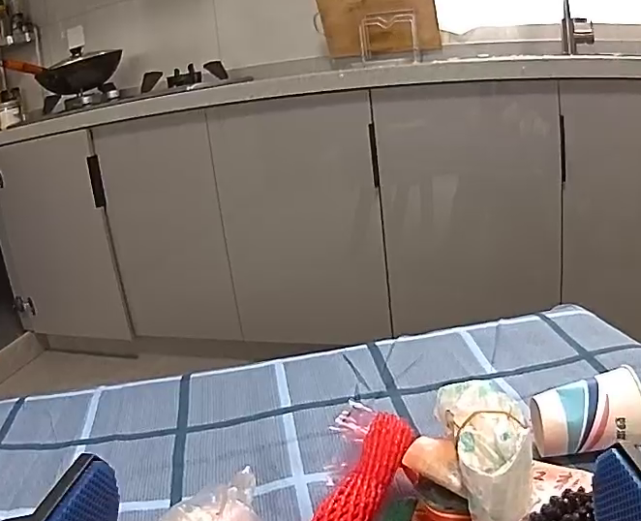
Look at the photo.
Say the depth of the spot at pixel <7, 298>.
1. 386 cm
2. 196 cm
2
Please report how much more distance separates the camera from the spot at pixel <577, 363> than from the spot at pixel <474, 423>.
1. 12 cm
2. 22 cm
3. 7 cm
2
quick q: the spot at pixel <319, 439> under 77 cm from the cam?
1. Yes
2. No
1
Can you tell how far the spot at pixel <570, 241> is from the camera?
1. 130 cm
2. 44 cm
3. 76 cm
1
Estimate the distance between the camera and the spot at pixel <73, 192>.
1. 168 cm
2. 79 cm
1
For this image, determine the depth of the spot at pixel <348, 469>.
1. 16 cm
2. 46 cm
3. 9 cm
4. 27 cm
2
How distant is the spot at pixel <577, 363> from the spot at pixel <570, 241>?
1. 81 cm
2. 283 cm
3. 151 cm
1
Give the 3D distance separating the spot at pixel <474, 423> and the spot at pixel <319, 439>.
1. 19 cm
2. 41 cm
1
